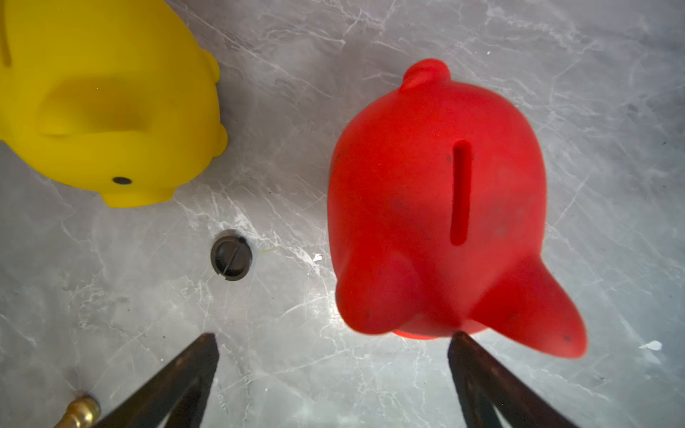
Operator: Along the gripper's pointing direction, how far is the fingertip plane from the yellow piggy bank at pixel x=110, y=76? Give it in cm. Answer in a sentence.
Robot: The fingertips would come level with the yellow piggy bank at pixel x=110, y=76 after a forward move of 5.6 centimetres.
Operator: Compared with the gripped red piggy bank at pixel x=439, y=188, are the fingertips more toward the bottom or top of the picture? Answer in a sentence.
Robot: The fingertips are closer to the bottom edge than the gripped red piggy bank at pixel x=439, y=188.
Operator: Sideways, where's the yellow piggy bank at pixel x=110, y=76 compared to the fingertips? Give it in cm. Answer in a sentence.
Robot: Lining my fingers up with the yellow piggy bank at pixel x=110, y=76 takes a sideways move of 9.8 centimetres left.
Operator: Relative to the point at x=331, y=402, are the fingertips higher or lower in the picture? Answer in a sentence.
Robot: The fingertips are higher in the picture.
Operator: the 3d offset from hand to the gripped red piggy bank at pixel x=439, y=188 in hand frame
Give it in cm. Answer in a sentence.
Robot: From the current fingertip position, the gripped red piggy bank at pixel x=439, y=188 is reached by moving 3.6 centimetres right, 5.7 centimetres up and 1.6 centimetres forward.
